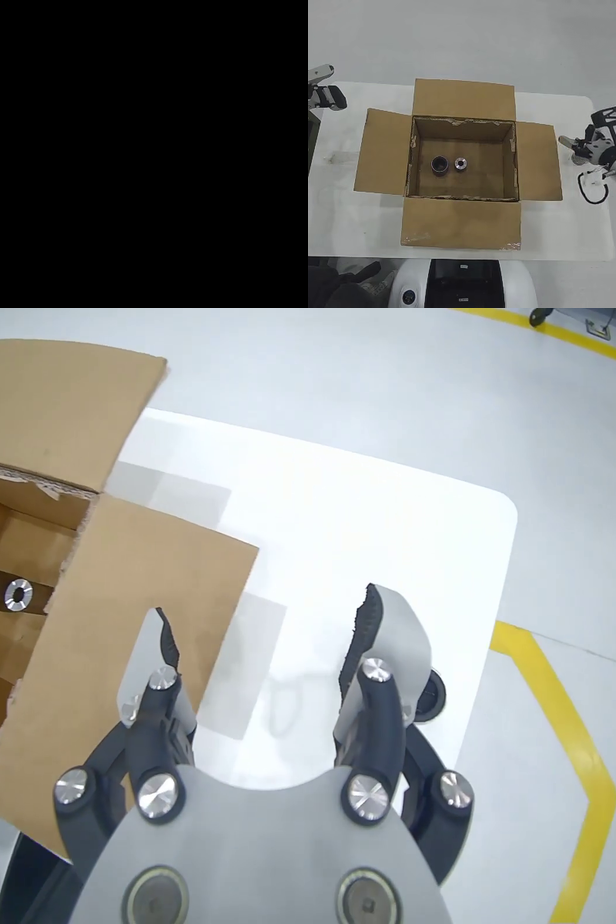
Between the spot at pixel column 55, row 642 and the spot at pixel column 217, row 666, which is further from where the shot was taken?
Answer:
The spot at pixel column 217, row 666
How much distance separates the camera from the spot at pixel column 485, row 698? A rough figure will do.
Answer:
89 cm
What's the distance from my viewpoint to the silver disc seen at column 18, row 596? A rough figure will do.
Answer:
27 cm
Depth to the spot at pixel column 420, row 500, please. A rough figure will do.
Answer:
34 cm
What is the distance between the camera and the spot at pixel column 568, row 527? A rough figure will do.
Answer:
99 cm
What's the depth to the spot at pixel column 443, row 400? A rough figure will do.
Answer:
106 cm
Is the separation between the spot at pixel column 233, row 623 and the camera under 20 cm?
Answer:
No
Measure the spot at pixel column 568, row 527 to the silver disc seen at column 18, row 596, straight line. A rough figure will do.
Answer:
147 cm
